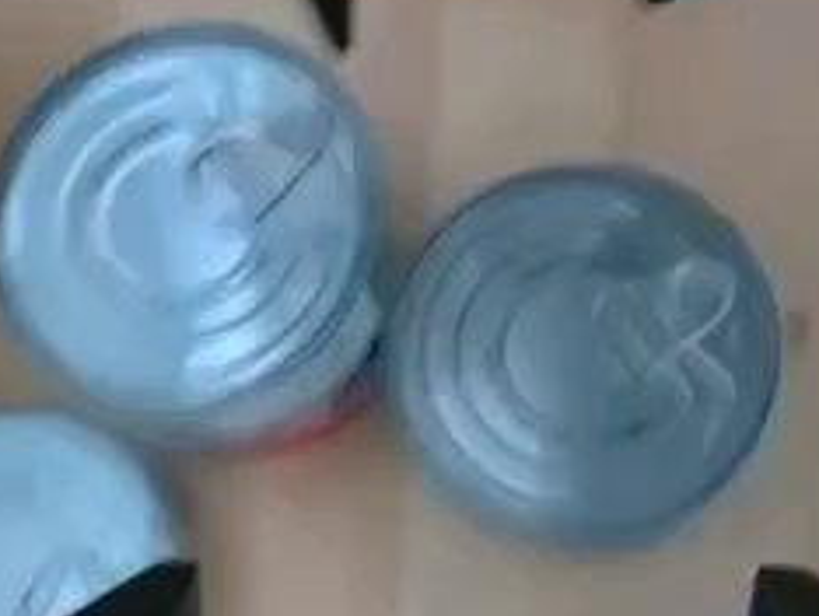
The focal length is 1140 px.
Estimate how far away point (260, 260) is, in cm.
23.4
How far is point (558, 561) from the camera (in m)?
0.269
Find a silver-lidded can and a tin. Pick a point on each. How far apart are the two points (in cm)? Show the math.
Silver-lidded can: at (582, 369), depth: about 24.8 cm
Tin: at (5, 516), depth: about 26.3 cm
Gap across the image: about 13.5 cm
Depth gap = 26.3 - 24.8 = 1.5 cm
Total distance = sqrt(gap across the image^2 + depth gap^2) = sqrt(13.5^2 + 1.5^2) = 13.6 cm
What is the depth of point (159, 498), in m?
0.259
